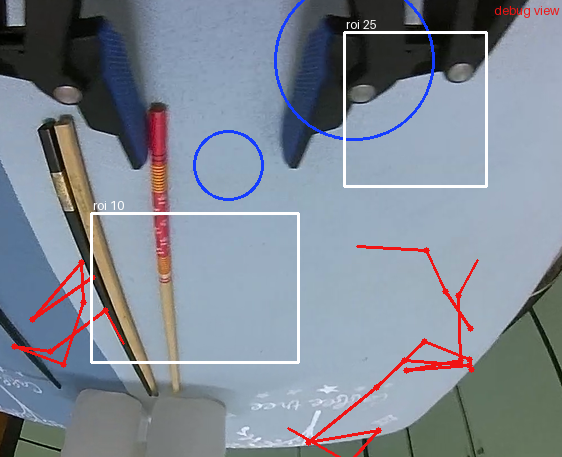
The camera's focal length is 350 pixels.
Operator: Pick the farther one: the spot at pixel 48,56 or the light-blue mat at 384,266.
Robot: The light-blue mat at 384,266.
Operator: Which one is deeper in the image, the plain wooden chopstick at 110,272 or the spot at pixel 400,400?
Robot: The spot at pixel 400,400.
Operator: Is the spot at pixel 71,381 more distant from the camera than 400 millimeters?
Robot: No.
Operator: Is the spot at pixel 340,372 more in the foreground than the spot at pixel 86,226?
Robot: No.
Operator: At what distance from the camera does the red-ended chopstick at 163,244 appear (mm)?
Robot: Roughly 149 millimeters.
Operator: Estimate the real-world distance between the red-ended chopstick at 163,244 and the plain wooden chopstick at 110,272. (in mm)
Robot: Roughly 36 millimeters.
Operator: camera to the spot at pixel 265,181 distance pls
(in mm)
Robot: Roughly 139 millimeters.
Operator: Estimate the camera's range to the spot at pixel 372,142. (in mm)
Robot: Roughly 132 millimeters.
